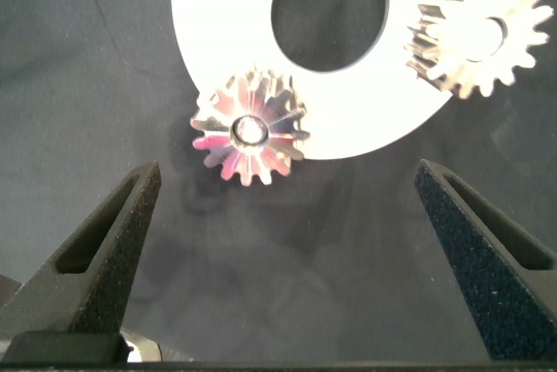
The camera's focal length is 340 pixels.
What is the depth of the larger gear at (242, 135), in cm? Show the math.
Real size ~ 4.5 cm
Opposite edges: (206, 157), (299, 103)
Apparent size = sqrt((299 - 206)**2 + (157 - 103)**2) = 108 px
Distance from the camera = focal length * real size / apparent size = 340 * 4.5 / 108 = 14.2 cm
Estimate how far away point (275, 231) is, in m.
0.216
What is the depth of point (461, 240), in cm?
9.7
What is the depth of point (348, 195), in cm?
19.8
